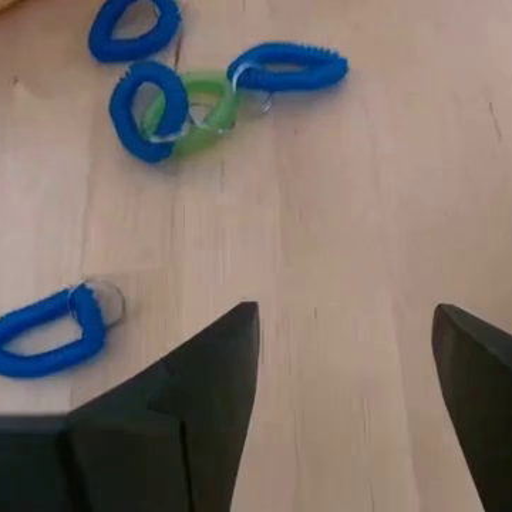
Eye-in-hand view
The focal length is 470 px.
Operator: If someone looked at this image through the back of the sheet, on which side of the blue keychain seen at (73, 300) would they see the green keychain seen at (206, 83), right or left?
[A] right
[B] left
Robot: B
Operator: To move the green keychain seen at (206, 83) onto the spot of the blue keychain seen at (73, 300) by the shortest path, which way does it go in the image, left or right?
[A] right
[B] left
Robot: B
